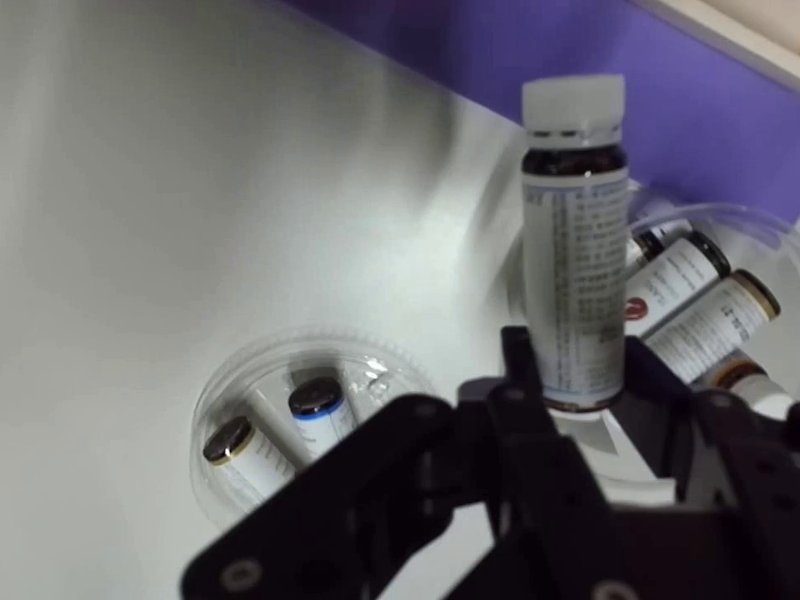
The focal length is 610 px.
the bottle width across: 0.026 meters.
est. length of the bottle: 0.081 meters.
